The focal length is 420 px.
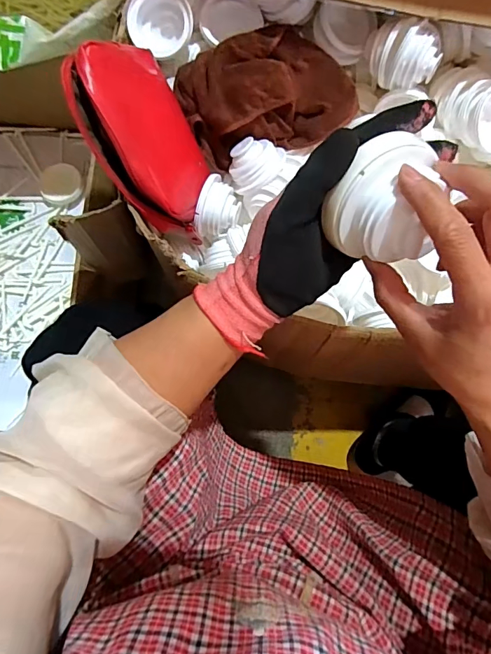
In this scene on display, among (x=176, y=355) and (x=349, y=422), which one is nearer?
(x=176, y=355)

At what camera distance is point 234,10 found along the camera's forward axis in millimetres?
476

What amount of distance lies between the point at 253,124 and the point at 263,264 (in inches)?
11.75

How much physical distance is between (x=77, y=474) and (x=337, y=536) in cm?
30.8

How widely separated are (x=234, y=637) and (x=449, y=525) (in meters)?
0.239

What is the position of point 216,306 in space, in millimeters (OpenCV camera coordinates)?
(-19, -14, 286)

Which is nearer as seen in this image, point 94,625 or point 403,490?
point 94,625

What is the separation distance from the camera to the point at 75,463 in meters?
0.289

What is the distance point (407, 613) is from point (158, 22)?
0.685m

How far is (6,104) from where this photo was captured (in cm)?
82.9

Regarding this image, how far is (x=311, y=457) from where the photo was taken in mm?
800

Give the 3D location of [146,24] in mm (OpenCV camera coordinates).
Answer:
(-115, -356, 489)

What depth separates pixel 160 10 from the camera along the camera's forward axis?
1.603ft

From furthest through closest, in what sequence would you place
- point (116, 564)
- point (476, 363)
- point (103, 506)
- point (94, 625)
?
point (116, 564) > point (103, 506) > point (94, 625) > point (476, 363)

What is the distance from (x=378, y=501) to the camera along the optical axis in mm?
472

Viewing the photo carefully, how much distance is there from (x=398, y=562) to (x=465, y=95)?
0.501 meters

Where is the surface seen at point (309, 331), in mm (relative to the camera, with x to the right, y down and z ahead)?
(69, 5, 446)

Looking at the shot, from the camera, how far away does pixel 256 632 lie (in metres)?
0.259

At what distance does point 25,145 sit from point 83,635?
0.849 m

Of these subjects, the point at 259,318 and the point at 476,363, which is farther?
the point at 259,318

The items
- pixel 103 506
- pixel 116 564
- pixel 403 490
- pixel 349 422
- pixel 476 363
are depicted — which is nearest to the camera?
pixel 476 363

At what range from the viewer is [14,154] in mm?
828

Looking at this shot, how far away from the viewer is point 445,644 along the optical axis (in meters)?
0.368
